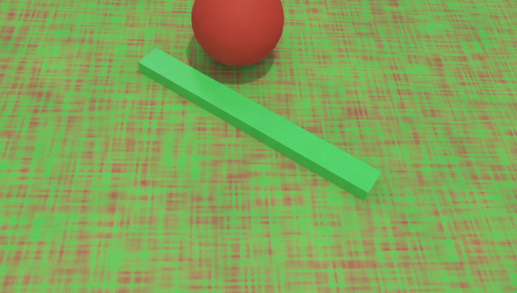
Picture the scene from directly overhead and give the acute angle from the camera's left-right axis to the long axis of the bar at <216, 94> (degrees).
About 33°
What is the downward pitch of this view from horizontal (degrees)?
About 52°
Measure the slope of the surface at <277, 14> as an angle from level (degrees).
About 62°
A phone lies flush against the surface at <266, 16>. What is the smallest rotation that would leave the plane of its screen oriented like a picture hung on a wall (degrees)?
About 38°
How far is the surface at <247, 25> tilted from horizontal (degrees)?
About 61°
